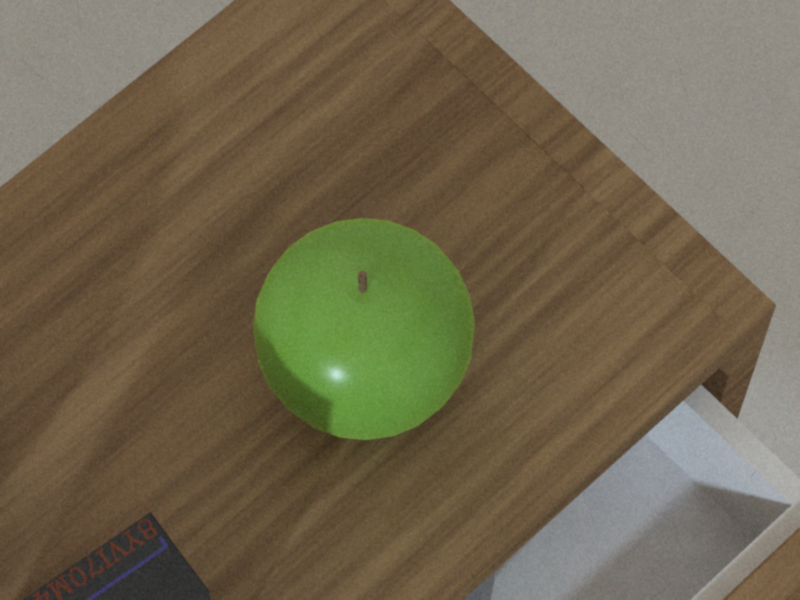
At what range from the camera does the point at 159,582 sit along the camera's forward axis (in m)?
0.71

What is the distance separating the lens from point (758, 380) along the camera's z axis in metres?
2.05

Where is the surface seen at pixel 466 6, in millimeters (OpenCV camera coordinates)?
(55, -241, 2174)

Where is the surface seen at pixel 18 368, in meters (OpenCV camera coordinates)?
(-0.116, 0.021, 0.806)

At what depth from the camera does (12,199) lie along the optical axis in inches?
32.61

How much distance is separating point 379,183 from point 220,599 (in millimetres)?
143

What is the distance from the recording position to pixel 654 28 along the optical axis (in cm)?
216.6

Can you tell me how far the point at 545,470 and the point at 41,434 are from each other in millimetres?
152

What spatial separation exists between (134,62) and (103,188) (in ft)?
4.39

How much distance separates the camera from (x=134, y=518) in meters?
0.79

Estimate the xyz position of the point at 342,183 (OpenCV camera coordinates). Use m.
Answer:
(-0.018, -0.037, 0.831)

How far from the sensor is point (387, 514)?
0.79 m

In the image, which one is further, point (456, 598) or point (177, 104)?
point (177, 104)

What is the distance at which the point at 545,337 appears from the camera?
810mm

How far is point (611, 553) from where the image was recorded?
0.87 m

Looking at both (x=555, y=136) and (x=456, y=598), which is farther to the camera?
(x=555, y=136)

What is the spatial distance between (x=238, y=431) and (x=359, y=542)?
51 millimetres

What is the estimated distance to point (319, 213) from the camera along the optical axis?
0.83 meters

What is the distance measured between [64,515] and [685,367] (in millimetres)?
193

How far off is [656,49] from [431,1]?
1323 millimetres
